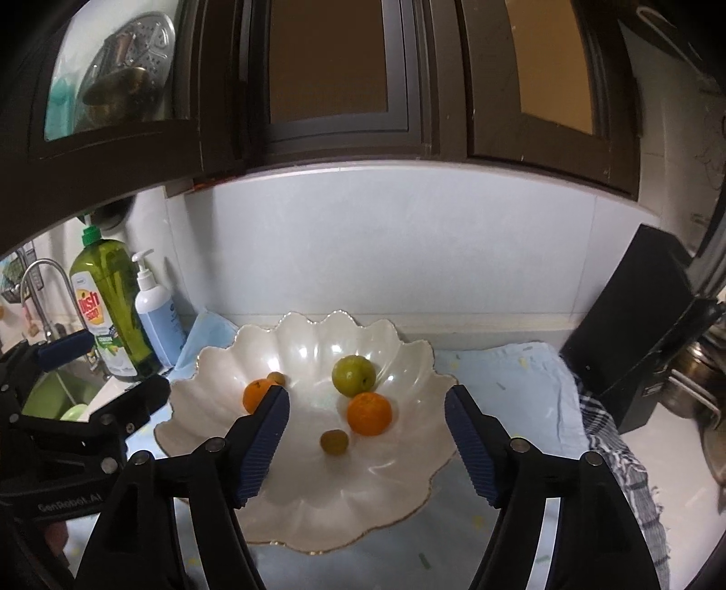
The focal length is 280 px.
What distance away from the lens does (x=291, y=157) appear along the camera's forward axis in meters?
0.382

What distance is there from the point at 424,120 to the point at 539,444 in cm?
46.1

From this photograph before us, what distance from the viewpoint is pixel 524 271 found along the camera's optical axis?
32.8 centimetres

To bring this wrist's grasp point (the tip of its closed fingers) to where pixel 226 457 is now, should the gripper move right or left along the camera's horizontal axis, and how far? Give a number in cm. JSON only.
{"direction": "left", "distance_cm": 4.4}

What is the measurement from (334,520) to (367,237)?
291 millimetres

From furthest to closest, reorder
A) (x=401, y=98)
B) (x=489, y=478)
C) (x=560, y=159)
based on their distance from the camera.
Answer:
1. (x=401, y=98)
2. (x=560, y=159)
3. (x=489, y=478)

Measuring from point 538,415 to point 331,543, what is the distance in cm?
26.0

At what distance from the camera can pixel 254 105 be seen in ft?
1.167

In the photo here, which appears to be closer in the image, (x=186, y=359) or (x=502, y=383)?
(x=502, y=383)

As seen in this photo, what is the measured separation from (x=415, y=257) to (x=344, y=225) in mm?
94

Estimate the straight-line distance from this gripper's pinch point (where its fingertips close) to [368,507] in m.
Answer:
0.127

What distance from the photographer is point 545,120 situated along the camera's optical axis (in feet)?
0.895

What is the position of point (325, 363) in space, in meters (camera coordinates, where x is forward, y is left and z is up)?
(0.345, 0.053, -0.065)

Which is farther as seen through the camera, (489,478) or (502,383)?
(502,383)

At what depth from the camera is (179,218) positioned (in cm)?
31.0

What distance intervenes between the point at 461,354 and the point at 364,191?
0.803 feet

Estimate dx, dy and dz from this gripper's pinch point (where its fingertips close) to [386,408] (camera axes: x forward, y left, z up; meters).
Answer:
(0.130, -0.017, -0.056)

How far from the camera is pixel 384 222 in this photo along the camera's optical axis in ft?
1.019

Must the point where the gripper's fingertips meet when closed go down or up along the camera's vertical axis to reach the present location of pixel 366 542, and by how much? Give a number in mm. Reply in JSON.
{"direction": "down", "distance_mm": 150}

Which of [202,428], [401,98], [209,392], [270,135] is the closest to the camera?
[202,428]

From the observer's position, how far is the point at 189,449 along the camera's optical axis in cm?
20.2

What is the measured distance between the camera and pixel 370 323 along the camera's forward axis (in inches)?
14.80

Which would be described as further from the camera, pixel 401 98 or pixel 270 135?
pixel 270 135

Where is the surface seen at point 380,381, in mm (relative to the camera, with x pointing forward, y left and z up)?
(313, -15, -80)

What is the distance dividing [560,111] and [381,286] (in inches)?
15.74

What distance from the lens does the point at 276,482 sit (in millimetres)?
214

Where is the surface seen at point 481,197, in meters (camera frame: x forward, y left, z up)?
(0.286, -0.133, 0.134)
